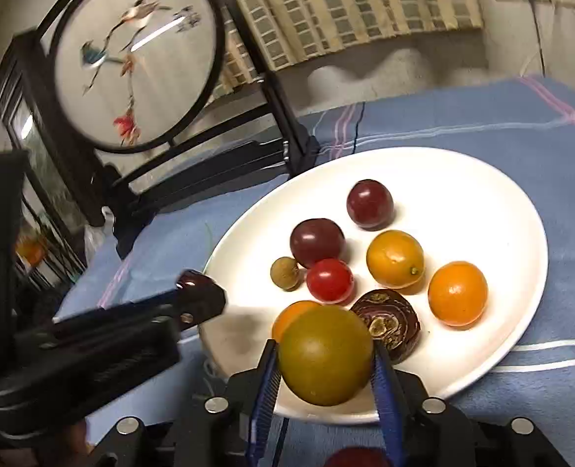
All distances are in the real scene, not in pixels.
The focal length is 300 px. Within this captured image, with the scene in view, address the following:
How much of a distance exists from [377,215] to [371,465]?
0.177 metres

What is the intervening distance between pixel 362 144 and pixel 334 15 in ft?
2.015

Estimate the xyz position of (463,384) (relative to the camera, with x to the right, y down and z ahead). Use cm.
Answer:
(7.2, 6.2, 9.9)

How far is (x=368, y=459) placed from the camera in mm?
101

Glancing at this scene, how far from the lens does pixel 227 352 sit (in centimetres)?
18.2

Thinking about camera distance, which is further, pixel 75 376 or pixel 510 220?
pixel 510 220

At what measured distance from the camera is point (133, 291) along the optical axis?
1.162 feet

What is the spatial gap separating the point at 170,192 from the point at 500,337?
474 millimetres

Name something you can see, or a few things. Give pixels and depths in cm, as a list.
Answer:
- greenish tomato [326,355]: 9.4 cm
- yellow tomato [395,259]: 16.9 cm
- red tomato [331,280]: 18.7 cm
- dark halved fruit [387,323]: 14.6 cm
- small longan [285,272]: 22.1 cm

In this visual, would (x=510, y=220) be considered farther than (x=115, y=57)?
No

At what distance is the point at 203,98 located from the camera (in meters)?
0.370

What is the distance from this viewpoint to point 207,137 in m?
0.392

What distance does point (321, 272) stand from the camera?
19.1 centimetres

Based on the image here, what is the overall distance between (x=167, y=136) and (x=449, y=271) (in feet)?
1.311

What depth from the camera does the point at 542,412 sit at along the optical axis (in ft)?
0.294

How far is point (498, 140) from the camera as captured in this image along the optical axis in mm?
277

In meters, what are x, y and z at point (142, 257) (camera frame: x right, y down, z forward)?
(-0.211, 0.029, 0.405)

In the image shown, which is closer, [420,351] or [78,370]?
[78,370]
